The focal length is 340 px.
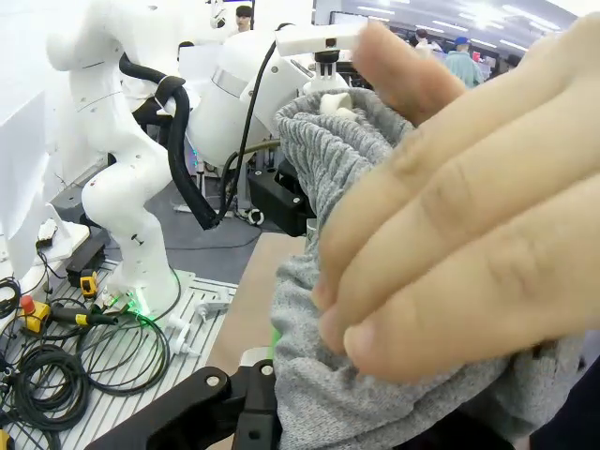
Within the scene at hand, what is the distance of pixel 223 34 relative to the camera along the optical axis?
219.7cm

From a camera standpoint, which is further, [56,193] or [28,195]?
[56,193]

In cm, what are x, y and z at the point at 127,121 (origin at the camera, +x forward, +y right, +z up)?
(61.7, -36.5, 23.7)

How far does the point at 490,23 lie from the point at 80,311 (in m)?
7.25

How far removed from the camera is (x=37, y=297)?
732 millimetres

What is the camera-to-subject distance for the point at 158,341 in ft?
2.40

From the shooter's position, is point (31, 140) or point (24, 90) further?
point (24, 90)

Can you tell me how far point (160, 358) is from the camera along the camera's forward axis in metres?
0.69

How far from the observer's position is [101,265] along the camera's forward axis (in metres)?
0.91

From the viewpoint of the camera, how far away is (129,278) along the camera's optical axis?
75.2 cm

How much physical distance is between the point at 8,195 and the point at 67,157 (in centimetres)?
271.5

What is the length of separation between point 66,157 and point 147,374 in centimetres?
295.0

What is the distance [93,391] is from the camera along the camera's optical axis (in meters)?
0.59

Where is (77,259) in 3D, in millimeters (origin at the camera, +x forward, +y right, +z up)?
(857, -669, -72)

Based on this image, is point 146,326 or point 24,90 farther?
point 24,90

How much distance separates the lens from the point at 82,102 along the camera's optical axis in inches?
21.60

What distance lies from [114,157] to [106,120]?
0.358 feet

